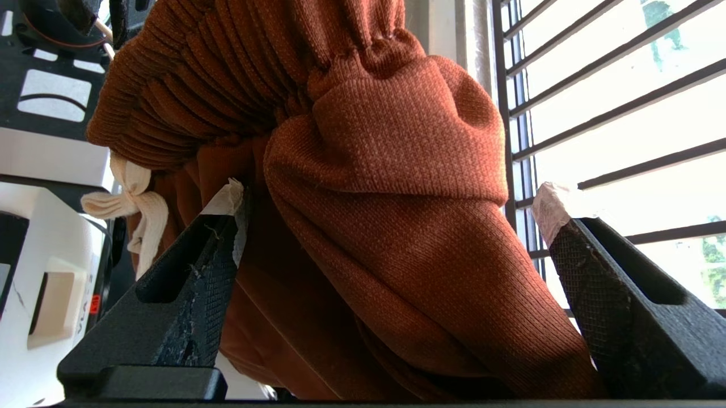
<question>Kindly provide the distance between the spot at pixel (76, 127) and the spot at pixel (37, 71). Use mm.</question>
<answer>113 millimetres</answer>
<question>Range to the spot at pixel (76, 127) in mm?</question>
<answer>605 millimetres</answer>
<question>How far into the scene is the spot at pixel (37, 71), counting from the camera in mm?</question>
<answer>605 millimetres</answer>
